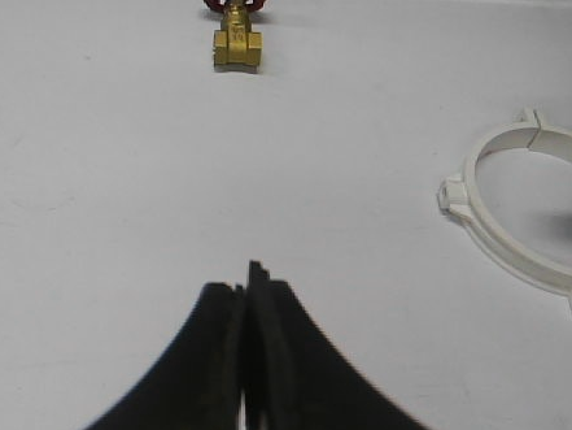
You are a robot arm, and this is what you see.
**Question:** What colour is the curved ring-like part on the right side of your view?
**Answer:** Off-white

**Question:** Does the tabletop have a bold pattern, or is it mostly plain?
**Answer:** It is mostly plain, with only a few faint marks and smudges.

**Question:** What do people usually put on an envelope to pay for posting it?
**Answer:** A postage stamp

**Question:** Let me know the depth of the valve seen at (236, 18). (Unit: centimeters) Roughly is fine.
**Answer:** 45

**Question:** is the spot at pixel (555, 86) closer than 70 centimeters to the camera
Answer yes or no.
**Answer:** yes

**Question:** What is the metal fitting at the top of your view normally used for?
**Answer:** It is a valve, normally used to open, close or control the flow of fluid through a pipe.

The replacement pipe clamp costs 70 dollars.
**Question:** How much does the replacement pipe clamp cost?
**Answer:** The replacement pipe clamp costs 70 dollars.

